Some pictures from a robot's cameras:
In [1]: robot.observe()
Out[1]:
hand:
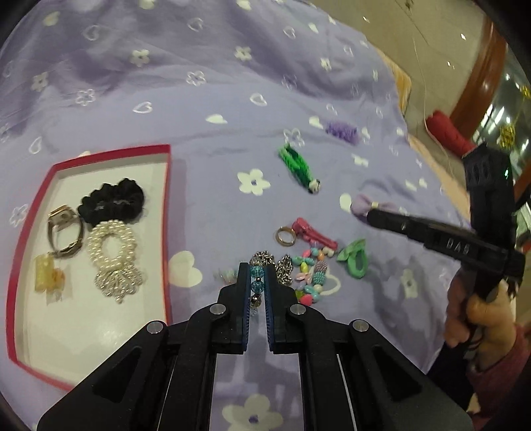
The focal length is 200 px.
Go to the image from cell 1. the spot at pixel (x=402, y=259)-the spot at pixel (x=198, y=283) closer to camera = The spot at pixel (x=198, y=283)
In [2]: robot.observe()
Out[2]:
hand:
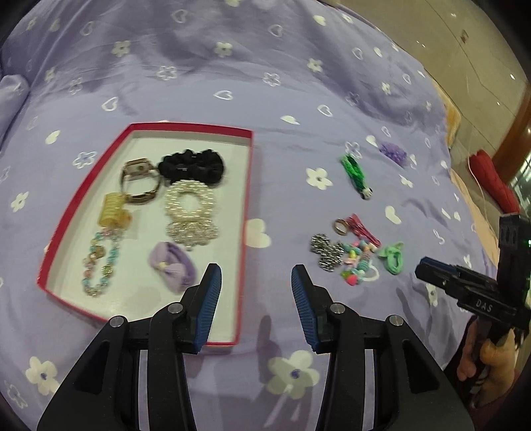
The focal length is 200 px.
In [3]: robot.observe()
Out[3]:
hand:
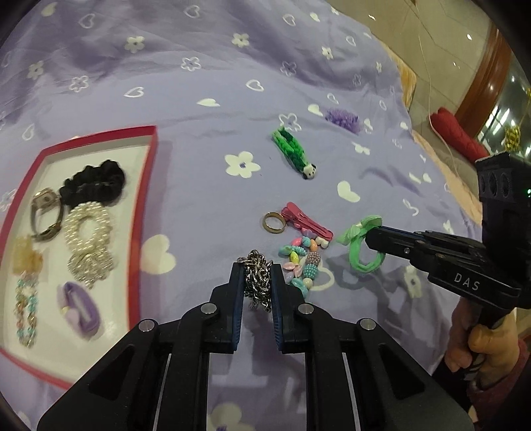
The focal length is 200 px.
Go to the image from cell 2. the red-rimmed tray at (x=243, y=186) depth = 26.0 centimetres
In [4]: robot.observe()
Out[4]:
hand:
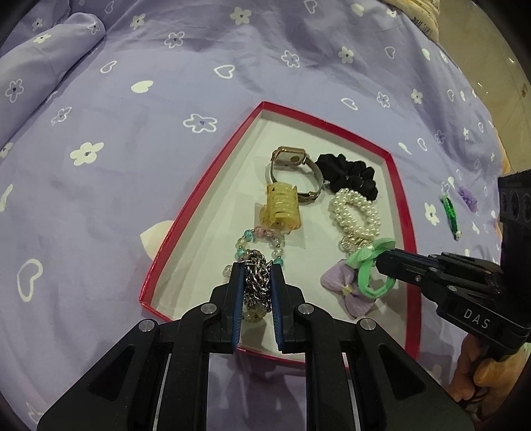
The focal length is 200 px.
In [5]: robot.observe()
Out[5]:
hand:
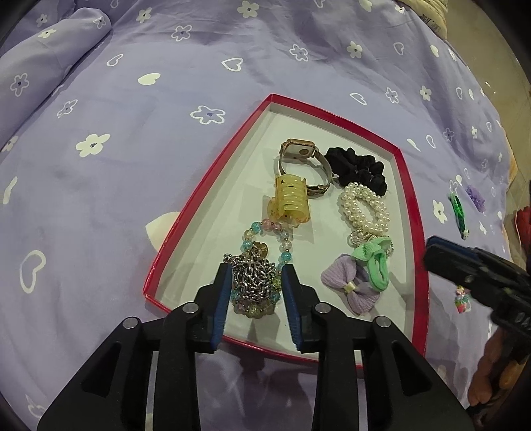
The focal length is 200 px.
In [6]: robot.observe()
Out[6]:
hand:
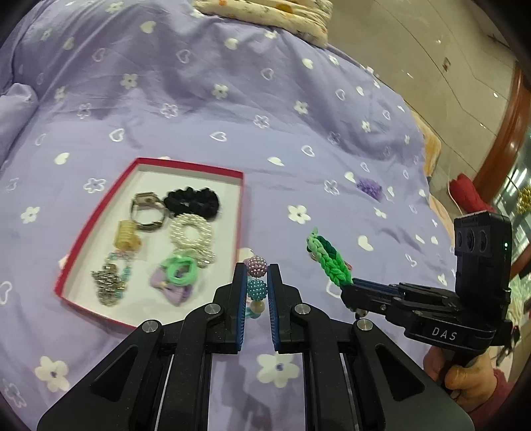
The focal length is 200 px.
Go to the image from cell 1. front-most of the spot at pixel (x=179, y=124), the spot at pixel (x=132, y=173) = The spot at pixel (x=132, y=173)
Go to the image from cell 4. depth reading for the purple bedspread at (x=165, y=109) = 22.2 centimetres
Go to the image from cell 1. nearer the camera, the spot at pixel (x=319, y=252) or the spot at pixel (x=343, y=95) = The spot at pixel (x=319, y=252)
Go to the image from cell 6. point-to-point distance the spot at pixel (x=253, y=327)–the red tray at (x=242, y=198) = 19.2 centimetres
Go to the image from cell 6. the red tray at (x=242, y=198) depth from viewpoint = 32.0 centimetres
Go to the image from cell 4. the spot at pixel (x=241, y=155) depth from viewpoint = 21.8 centimetres
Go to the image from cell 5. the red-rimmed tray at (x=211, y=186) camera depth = 16.4 centimetres
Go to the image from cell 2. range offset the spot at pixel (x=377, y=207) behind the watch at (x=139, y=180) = 5.3 centimetres
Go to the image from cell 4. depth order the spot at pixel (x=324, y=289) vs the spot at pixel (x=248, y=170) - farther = The spot at pixel (x=248, y=170)
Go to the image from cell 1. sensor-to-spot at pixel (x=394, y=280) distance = 20.6 centimetres
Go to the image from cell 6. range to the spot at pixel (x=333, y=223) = 37.1 centimetres
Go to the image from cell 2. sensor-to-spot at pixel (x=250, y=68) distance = 39.0 centimetres
